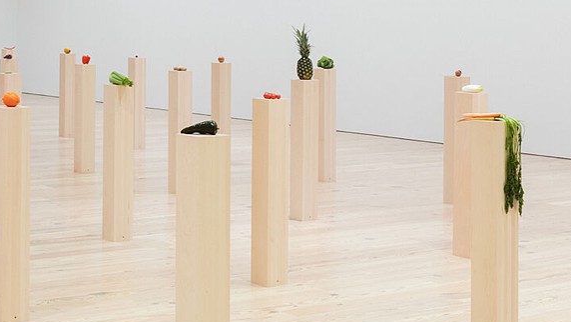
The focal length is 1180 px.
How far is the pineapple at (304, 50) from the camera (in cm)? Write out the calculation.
Edges: (303, 26), (305, 80)
True size ≈ 35.1 cm
Apparent size = √((305 − 303)² + (80 − 26)²) = 54 px
Distance = focal length × true size / apparent size = 1180 × 35.1 / 54 = 767.0 cm
